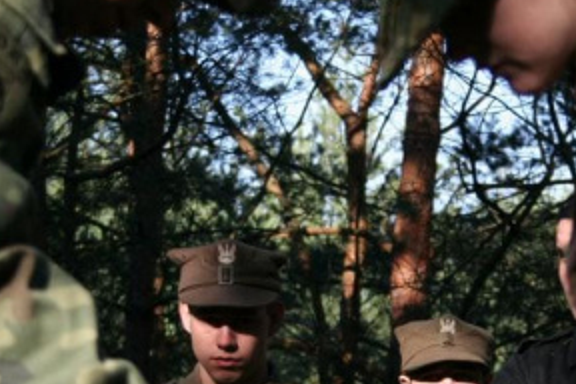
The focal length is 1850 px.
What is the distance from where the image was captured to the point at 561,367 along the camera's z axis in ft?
20.2

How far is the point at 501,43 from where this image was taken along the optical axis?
274cm

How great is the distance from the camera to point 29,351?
7.80 ft

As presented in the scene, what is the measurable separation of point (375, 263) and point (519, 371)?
18.9 feet

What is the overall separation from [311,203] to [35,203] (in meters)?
9.45

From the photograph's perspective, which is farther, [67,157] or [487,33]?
[67,157]

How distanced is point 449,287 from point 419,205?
0.66 meters

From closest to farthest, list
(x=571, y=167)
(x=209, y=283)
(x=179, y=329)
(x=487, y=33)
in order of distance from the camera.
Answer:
(x=487, y=33), (x=209, y=283), (x=571, y=167), (x=179, y=329)

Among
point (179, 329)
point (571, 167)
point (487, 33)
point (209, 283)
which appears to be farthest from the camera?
point (179, 329)

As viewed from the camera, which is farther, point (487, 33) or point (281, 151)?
point (281, 151)

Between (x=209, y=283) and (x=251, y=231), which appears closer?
(x=209, y=283)

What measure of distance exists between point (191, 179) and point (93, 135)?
65cm

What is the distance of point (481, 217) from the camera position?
12.1 m

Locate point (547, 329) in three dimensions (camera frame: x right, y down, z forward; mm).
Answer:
(1629, 861, 11555)

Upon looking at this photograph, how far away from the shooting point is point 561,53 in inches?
107

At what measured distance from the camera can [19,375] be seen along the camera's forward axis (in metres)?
2.37

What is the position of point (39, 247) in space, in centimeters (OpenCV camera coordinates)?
(-35, 8, 263)

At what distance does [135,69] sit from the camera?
10.8 meters

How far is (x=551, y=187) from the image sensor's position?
11260 millimetres

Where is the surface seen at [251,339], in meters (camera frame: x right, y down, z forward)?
(-0.14, 0.55, 6.95)

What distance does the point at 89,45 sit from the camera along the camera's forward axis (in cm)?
1088

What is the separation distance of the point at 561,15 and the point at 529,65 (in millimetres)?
90

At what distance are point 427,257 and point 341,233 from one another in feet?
2.03
